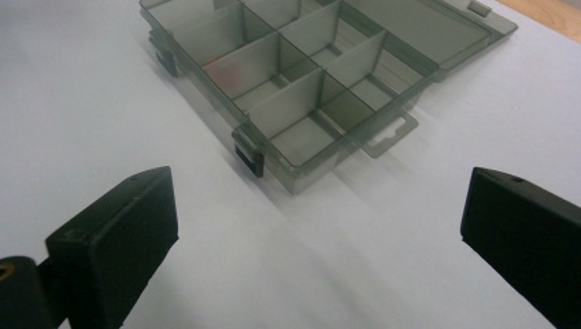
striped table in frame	no
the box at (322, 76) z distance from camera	200 mm
